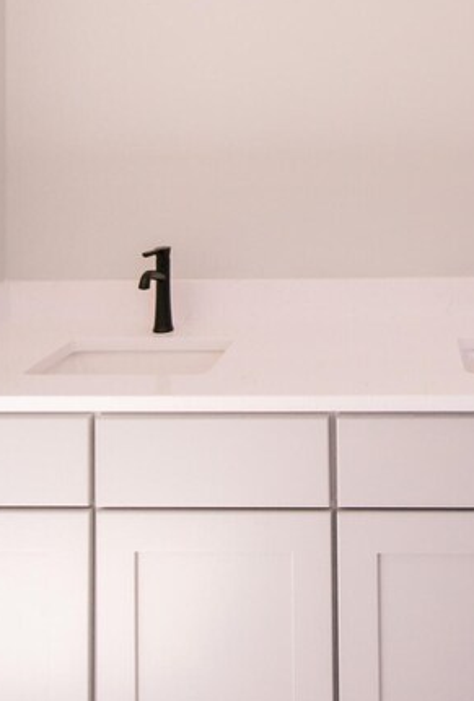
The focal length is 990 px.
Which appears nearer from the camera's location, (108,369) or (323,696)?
(323,696)

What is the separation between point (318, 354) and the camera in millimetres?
2017

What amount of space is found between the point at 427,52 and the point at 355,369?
0.82 m

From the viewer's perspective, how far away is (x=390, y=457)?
68.8 inches

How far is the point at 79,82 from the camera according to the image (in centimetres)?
235

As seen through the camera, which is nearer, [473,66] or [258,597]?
[258,597]

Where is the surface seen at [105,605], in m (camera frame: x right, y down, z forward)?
(-0.22, 0.44, 1.86)

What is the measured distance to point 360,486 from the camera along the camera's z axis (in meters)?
1.76

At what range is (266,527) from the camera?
70.5 inches

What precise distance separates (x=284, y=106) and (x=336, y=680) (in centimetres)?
123

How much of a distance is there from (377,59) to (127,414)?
1028mm

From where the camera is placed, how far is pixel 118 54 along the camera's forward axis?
2.32m

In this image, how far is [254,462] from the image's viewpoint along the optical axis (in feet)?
5.85

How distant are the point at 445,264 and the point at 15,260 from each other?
103 cm

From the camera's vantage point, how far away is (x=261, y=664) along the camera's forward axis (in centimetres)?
182

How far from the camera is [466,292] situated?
7.41ft

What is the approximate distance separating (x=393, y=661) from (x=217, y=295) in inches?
36.5

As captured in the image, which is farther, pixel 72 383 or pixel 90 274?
pixel 90 274

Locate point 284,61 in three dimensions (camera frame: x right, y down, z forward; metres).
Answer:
(0.11, -0.68, 2.26)

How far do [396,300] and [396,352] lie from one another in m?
0.31

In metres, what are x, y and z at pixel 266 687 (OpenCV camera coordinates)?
(0.06, 0.57, 1.83)
